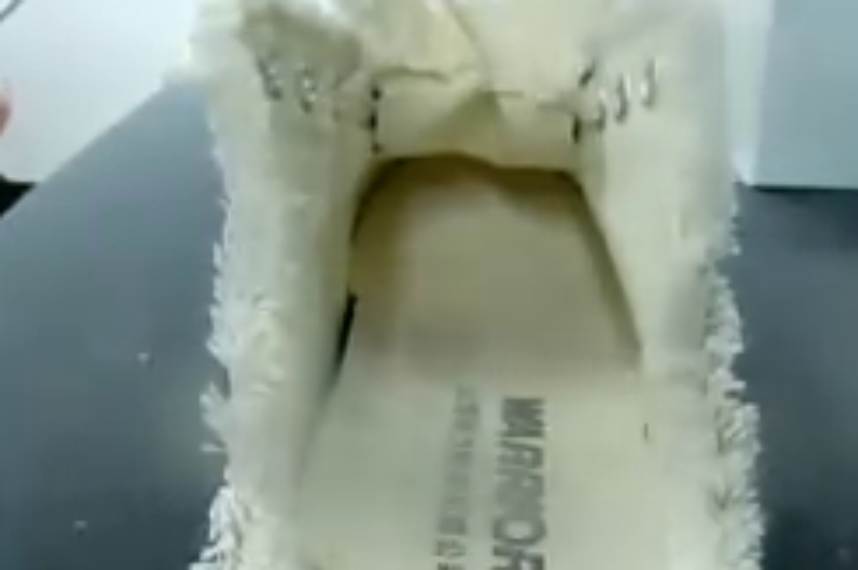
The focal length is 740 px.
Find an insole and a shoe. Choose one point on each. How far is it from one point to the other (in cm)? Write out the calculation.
Insole: pixel (485, 480), depth ≈ 12.8 cm
Shoe: pixel (485, 557), depth ≈ 11.5 cm
Offset in the image plane ≈ 1.0 cm
Depth offset = 12.8 − 11.5 = 1.3 cm
Total distance = √(offset in the image plane² + depth offset²) = √(1.0² + 1.3²) = 1.6 cm
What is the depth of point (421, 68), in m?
0.168
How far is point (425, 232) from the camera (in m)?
0.174
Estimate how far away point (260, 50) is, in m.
0.115
